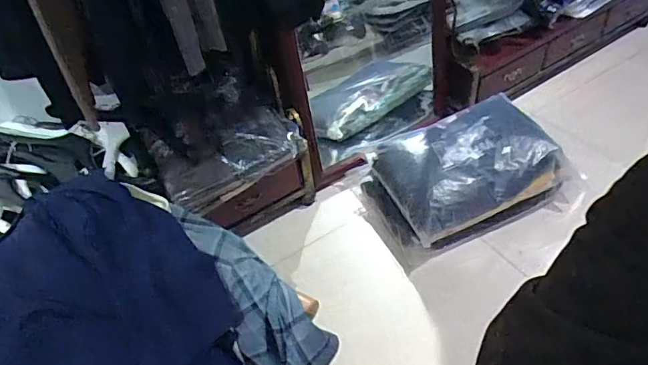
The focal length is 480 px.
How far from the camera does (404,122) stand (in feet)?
5.839

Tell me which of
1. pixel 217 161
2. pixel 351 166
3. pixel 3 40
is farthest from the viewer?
pixel 351 166

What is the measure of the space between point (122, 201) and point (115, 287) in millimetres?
126

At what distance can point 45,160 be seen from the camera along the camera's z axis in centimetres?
126.4

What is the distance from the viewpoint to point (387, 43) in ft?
8.490

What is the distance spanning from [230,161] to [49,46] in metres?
0.499

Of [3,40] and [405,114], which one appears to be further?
[405,114]

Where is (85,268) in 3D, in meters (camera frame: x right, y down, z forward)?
(-0.235, 0.084, 0.473)

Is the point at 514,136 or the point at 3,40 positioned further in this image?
the point at 514,136

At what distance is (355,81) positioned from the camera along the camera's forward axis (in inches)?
71.38

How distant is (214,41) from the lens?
1000 mm

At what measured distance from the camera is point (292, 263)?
146.4cm

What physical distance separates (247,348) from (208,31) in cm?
66.9

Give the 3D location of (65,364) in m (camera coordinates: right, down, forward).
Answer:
(-0.235, 0.166, 0.439)

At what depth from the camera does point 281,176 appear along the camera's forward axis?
1.452 m

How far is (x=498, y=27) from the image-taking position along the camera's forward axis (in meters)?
1.681

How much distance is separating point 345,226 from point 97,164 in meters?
0.744

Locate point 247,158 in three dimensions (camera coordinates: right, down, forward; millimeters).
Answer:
(-201, -62, 1267)

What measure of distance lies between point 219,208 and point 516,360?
110.0cm

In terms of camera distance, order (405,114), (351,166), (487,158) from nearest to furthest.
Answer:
1. (487,158)
2. (351,166)
3. (405,114)

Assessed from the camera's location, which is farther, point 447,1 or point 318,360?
point 447,1

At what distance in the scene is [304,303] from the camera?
1.795 ft

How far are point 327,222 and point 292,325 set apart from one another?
102.3 centimetres
